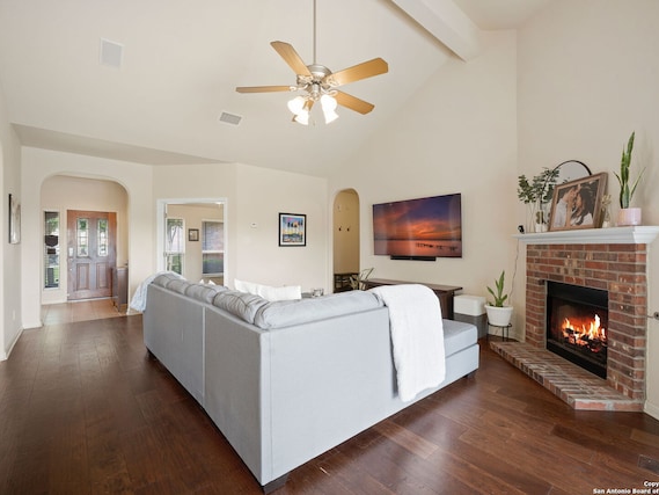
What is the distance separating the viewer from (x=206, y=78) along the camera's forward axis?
12.8 ft

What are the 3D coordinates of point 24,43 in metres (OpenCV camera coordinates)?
(-2.95, -1.97, 3.03)

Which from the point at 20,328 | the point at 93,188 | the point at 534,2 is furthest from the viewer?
the point at 93,188

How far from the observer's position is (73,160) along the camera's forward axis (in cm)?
482

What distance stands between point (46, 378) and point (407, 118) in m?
5.63

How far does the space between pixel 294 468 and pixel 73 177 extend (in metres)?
7.68

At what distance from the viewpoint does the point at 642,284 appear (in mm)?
2405

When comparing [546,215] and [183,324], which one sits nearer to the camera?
[183,324]

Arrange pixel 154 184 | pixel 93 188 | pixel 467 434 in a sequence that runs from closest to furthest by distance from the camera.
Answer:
pixel 467 434 → pixel 154 184 → pixel 93 188

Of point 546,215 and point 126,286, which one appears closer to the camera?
point 546,215

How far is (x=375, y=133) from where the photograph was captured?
5.87m

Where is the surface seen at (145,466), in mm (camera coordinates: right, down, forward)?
(-1004, 1190, 1721)

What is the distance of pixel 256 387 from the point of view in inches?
60.7

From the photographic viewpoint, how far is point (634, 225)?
7.76 ft

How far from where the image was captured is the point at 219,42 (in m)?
3.53

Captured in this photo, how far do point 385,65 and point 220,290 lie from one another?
213 centimetres

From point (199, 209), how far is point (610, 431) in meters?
8.54

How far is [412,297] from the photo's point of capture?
2332mm

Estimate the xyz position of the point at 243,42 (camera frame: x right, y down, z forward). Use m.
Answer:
(-0.98, -2.33, 3.62)

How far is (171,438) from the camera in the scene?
197cm

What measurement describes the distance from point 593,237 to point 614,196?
425mm

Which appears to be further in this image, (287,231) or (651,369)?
(287,231)

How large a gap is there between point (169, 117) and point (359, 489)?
4623 mm
